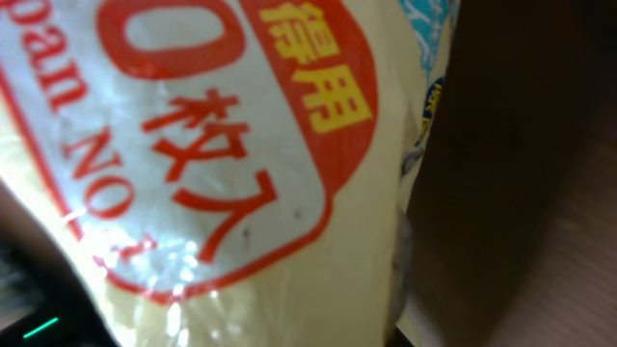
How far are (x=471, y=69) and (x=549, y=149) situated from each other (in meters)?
0.040

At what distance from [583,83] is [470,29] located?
0.132ft

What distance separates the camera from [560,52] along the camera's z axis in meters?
0.102

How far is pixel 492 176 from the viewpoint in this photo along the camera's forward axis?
122 millimetres

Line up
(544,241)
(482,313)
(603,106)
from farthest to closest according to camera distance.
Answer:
1. (482,313)
2. (544,241)
3. (603,106)

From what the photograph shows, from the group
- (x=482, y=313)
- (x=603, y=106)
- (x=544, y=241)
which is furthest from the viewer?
(x=482, y=313)

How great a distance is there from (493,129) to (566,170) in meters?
0.029

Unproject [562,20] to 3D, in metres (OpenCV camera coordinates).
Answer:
(0.082, -0.048, 0.099)

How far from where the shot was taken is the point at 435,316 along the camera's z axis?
154 mm

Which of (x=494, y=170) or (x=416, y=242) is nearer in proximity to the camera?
(x=494, y=170)

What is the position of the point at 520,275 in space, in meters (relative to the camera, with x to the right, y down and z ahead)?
(0.090, 0.043, 0.131)

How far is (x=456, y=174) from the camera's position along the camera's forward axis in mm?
127

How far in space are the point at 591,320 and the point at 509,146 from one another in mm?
81

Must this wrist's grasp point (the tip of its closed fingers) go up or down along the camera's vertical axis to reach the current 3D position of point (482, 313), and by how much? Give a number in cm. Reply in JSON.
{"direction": "down", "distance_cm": 3.0}

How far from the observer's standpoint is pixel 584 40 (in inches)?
3.87

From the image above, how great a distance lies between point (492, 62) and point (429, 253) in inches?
3.30

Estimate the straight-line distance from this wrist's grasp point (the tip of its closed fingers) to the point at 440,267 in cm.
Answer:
8.0

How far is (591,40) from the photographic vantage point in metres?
0.098

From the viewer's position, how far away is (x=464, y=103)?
0.118 meters

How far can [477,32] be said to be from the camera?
0.356ft

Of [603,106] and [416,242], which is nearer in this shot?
[603,106]

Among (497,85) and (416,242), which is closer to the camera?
(497,85)

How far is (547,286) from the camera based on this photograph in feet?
0.420

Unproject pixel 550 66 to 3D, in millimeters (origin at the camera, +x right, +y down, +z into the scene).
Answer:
(82, -36, 104)

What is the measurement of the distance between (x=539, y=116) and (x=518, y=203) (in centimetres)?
3.5

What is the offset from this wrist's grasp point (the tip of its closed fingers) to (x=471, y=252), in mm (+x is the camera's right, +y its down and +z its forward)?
(73, 0, 41)
